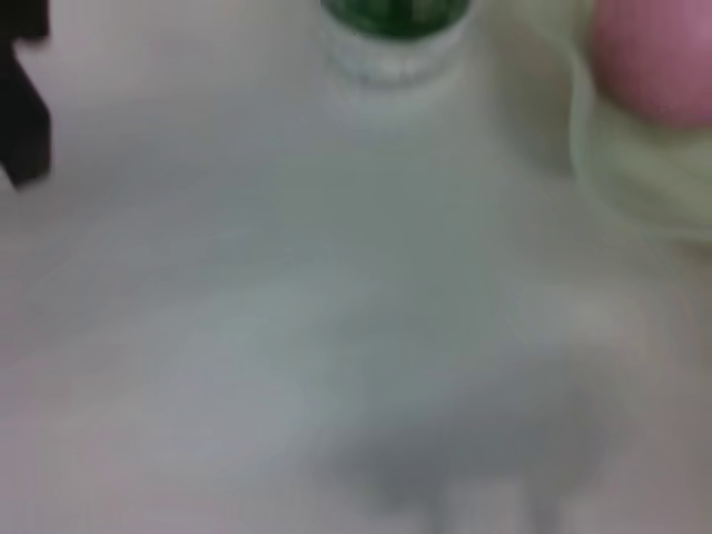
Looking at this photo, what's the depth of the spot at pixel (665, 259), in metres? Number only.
0.245
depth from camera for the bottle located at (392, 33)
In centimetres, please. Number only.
21.9
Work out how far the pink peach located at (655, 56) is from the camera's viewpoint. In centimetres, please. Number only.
21.7
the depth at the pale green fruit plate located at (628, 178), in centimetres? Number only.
24.9
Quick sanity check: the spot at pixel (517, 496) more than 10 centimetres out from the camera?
yep
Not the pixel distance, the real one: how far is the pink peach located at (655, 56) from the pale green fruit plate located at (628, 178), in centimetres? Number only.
4.7
